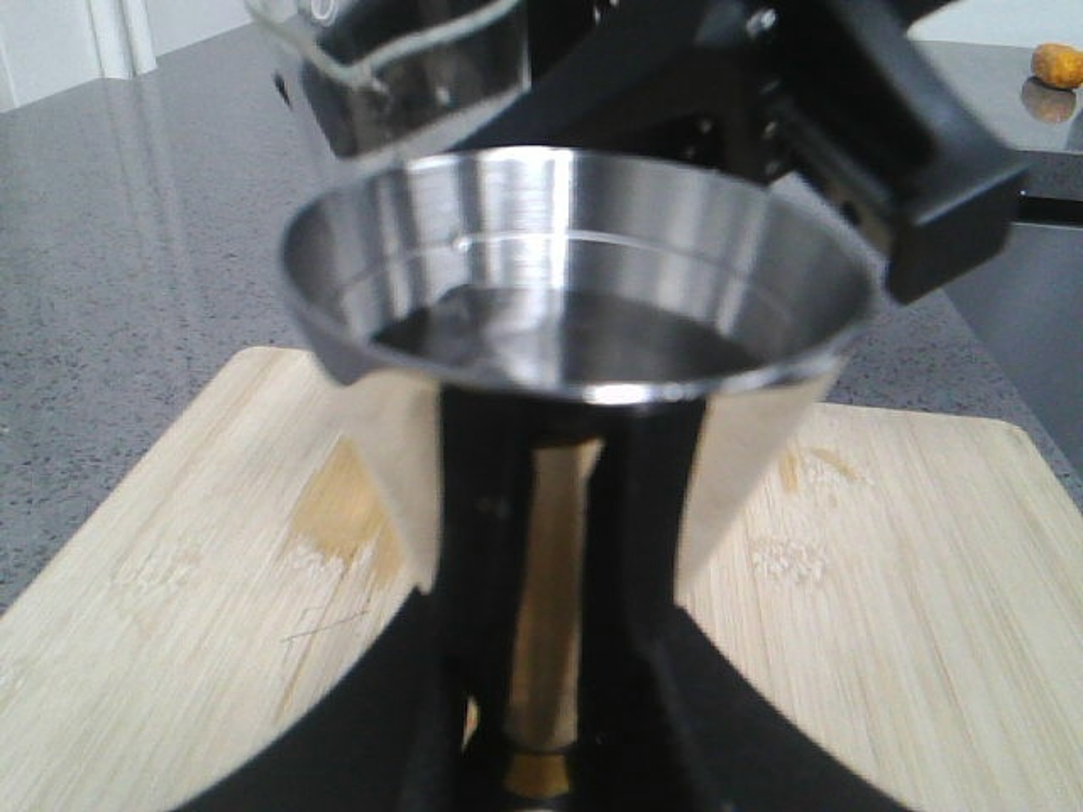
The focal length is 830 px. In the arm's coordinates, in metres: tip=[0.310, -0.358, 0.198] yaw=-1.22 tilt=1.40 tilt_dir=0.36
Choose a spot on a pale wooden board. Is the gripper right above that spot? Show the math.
Pale wooden board: pixel (892, 582)
Going straight down, the gripper lands at: (539, 609)
Gap right in the picture ≈ 0.093 m
Gap up in the picture ≈ 0.076 m
Picture right, in the arm's axes = (cos(yaw), sin(yaw)) = (cos(-1.22), sin(-1.22)) = (0.344, -0.939)
Picture up, in the arm's axes = (-sin(yaw), cos(yaw)) = (0.939, 0.344)
Move = gap right * picture right + gap up * picture up = 0.093 * (0.344, -0.939) + 0.076 * (0.939, 0.344) = (0.103, -0.061) m
Target = tip + move = (0.310, -0.358) + (0.103, -0.061) = (0.413, -0.419) m
Length of the move = sqrt(0.103^2 + (-0.061)^2) = 0.120 m
Lined up (within 0.02 m)? 0.120 >= 0.02, so no
